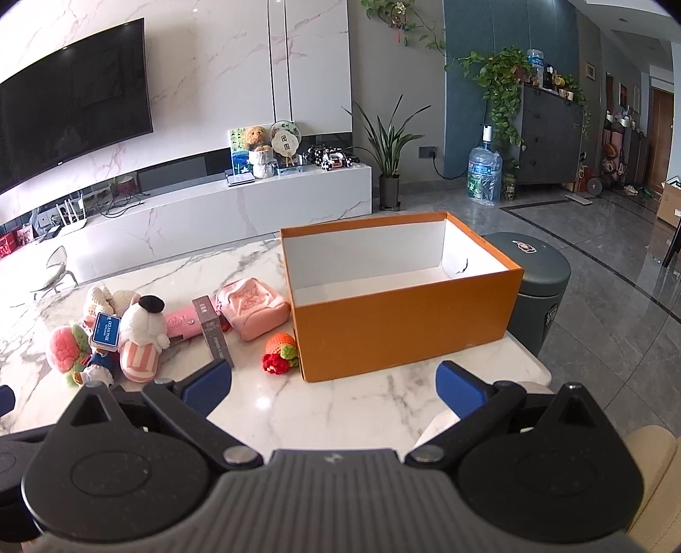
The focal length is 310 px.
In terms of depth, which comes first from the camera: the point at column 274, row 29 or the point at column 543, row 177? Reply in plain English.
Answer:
The point at column 274, row 29.
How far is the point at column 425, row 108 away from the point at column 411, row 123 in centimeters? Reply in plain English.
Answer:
Approximately 16 centimeters.
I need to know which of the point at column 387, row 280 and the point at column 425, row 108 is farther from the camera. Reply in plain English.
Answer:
The farther one is the point at column 425, row 108.
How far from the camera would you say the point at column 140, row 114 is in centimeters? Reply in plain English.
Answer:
Approximately 130 centimeters.
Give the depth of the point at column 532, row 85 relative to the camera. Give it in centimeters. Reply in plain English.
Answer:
The camera is 183 centimeters from the point at column 532, row 85.
